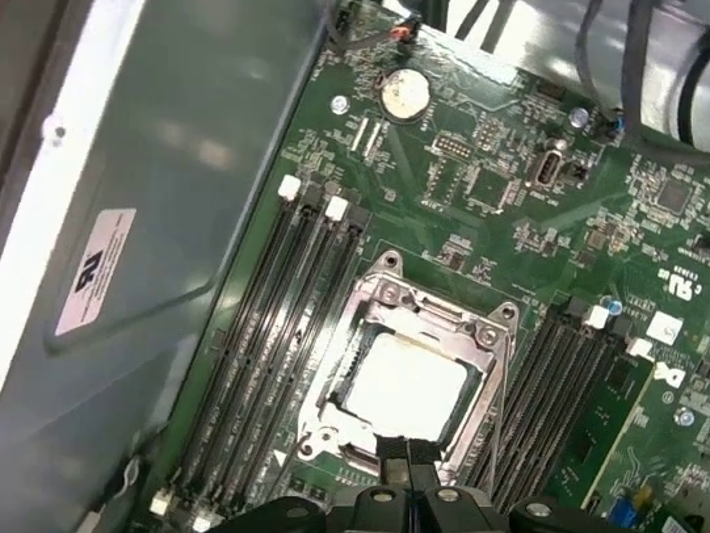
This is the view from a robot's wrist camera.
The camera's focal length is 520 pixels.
- How distant is the spot at pixel [390, 219] from the cpu near [404, 387]?
1) 2.9 inches 2) 4.2 inches
- 1
- Estimate how far from the lens the cpu near [404, 387] is.
1) 2.2 inches 2) 8.9 inches 3) 4.4 inches
- 2
- What's the depth of the spot at pixel [166, 373] in this frame?
1) 8.8 inches 2) 6.0 inches
- 1
